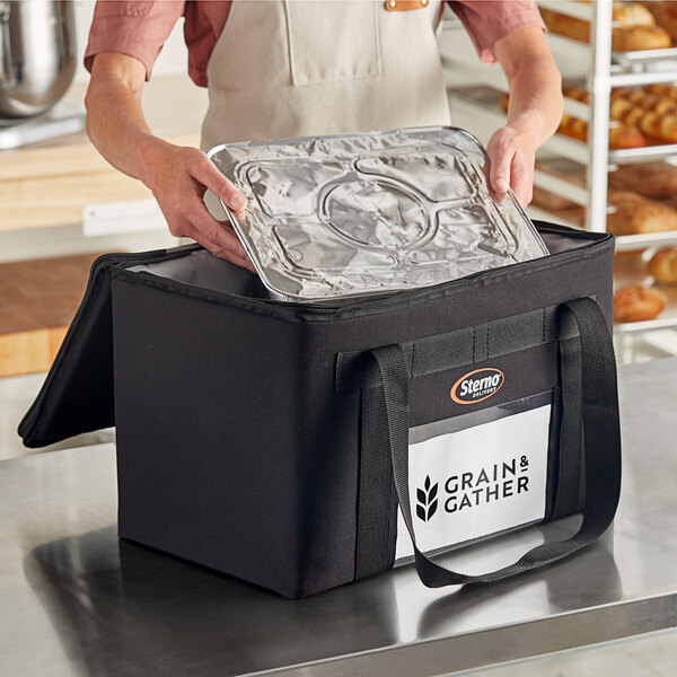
Input: How far away does the black carrying handle strap at pixel (595, 445) sit from the point where this was shot? [m]
Output: about 1.94 meters
Input: Report the longest visible dimension of the foil pan at pixel (370, 212). [m]
Output: about 0.34 meters
Input: From the oval logo badge at pixel (477, 386), how far is the black carrying handle strap at pixel (595, 445)? [m]
Output: about 0.17 meters
Input: The black insulated delivery bag at pixel (344, 413) is how far from the camera? [m]
Output: about 1.77 meters
